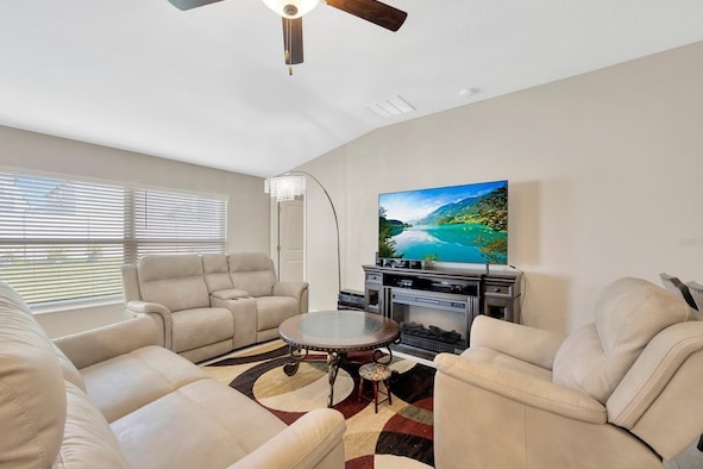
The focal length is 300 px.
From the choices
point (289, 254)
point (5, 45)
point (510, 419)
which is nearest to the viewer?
point (510, 419)

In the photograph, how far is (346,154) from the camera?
4.56m

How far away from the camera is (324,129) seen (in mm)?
4043

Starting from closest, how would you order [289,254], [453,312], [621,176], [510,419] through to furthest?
[510,419] < [621,176] < [453,312] < [289,254]

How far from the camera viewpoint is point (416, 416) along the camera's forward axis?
6.73ft

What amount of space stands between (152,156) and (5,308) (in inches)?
144

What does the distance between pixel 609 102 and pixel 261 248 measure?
480cm

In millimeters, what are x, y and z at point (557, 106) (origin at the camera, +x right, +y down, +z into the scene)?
(1971, -1227, 3018)

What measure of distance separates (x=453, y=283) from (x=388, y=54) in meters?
2.23

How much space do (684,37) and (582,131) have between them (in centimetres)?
83

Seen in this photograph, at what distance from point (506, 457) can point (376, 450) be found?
0.74m

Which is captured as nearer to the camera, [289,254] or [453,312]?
[453,312]

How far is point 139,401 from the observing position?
4.36ft

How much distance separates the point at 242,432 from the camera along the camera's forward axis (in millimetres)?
1116

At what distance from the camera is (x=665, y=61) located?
102 inches

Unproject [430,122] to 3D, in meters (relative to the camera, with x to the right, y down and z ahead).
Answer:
(0.95, -1.37, 3.77)

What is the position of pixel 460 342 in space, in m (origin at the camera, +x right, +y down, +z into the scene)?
(1.11, 1.10, 3.10)

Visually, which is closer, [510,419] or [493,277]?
[510,419]

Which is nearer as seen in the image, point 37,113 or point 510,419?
point 510,419

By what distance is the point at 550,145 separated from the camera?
120 inches

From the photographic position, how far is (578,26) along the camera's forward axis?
2.32 meters

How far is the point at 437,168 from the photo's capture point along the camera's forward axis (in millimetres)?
3714

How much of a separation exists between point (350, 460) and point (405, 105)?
132 inches
